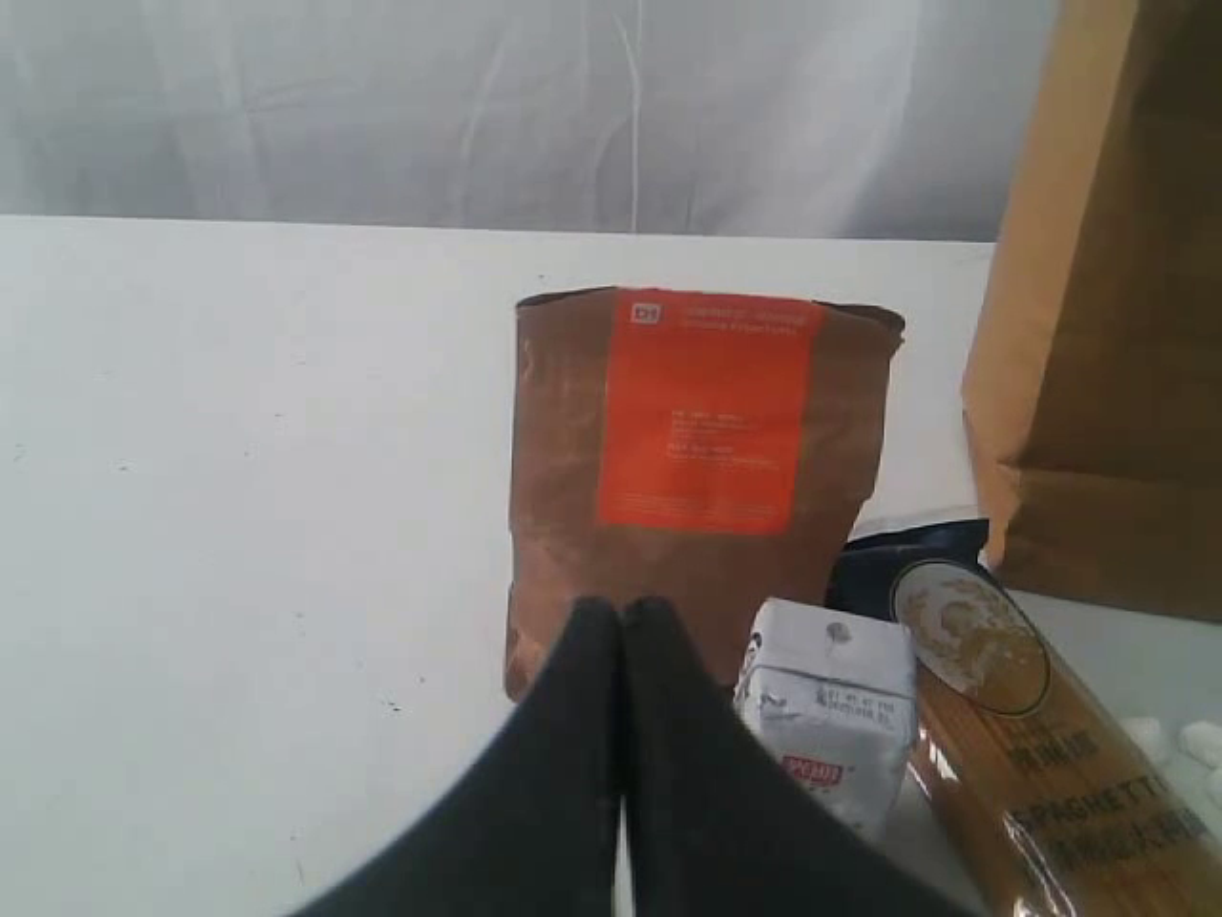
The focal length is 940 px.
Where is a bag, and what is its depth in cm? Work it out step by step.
Position in the image: (697, 430)
Edge pixels: (513, 490), (860, 503)
Apparent span = sqrt((860 - 513)^2 + (503 - 490)^2) = 347 px
True span ≈ 11.8 cm
Depth = focal length * true span / apparent span = 940 * 11.8 / 347 = 32.0 cm
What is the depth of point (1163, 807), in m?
0.318
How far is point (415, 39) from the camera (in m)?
0.719
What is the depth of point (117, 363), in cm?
55.6
